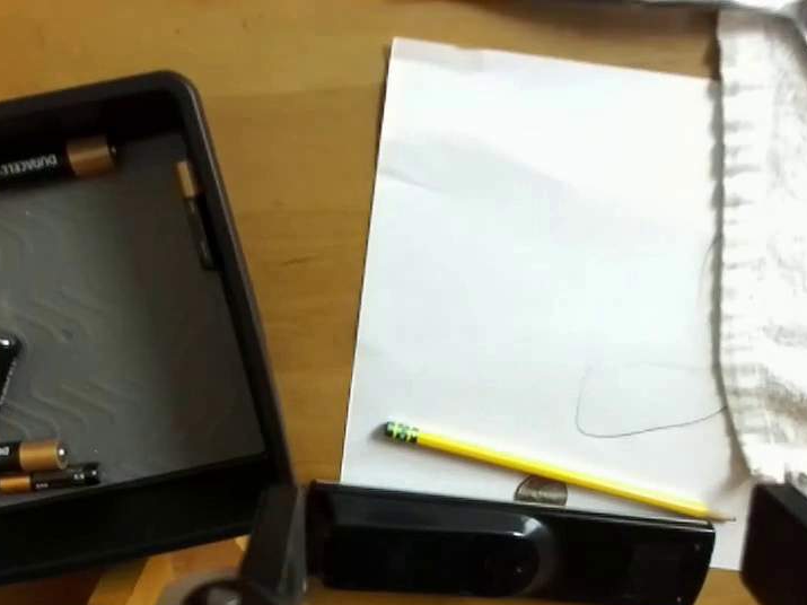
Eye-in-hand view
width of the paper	14.7 centimetres
